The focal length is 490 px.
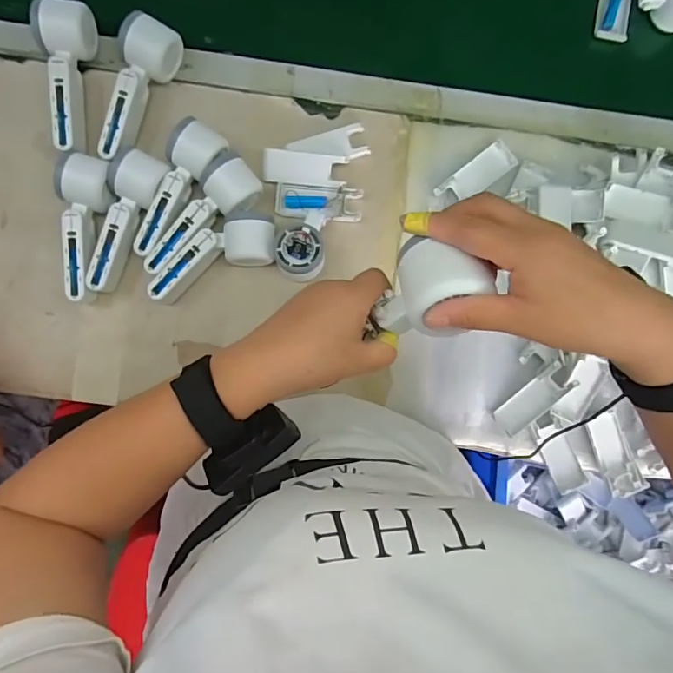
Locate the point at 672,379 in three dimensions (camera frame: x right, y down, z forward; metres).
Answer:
(0.187, 0.024, 0.275)

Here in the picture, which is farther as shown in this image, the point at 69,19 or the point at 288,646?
the point at 69,19

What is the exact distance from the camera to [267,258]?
0.57 metres

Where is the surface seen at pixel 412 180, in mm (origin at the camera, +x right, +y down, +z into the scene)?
(94, -193, 609)

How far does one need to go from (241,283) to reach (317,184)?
0.500ft

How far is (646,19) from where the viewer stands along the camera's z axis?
62.0cm

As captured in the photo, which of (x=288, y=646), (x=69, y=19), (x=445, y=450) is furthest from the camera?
(x=69, y=19)

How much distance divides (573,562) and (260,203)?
493 millimetres

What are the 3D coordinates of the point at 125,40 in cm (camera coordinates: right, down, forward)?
(-23.4, -32.8, 54.0)

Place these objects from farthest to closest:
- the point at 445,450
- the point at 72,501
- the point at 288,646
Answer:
the point at 445,450, the point at 72,501, the point at 288,646

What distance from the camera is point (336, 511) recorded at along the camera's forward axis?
0.25m

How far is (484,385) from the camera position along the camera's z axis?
61.0 cm

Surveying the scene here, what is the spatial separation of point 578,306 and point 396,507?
0.494 feet

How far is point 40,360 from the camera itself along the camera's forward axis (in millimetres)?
576

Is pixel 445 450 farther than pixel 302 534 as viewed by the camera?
Yes

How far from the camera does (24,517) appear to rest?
272mm

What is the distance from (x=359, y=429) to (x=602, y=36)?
58.5 cm

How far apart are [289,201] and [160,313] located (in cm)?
20.8

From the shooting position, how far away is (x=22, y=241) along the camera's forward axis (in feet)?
1.91

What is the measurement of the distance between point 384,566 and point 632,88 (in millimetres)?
707

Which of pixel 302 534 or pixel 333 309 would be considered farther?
pixel 333 309

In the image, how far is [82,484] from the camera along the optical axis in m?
0.28

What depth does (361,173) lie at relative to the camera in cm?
60.5
